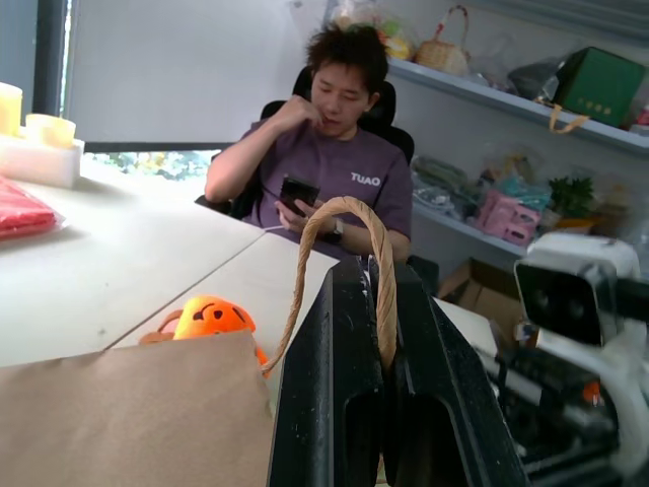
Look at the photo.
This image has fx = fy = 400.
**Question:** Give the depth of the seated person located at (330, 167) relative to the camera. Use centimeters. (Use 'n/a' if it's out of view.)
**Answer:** 103.2

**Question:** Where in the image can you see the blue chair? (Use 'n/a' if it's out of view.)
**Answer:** n/a

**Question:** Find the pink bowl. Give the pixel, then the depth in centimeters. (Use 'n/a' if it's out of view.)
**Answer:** n/a

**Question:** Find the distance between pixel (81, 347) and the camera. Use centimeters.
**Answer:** 32.3

